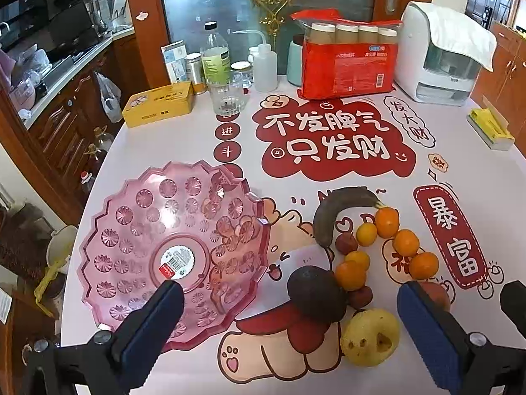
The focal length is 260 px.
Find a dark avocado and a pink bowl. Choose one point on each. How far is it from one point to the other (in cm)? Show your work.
Dark avocado: at (313, 288), depth ≈ 28.4 cm
Pink bowl: at (195, 226), depth ≈ 37.7 cm
Difference in the image plane ≈ 18.3 cm
Depth difference = 37.7 − 28.4 = 9.3 cm
Straight-line distance = √(difference in the image plane² + depth difference²) = √(18.3² + 9.3²) = 20.5 cm
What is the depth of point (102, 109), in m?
1.365
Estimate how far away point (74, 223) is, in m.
1.026
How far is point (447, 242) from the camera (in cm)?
37.4
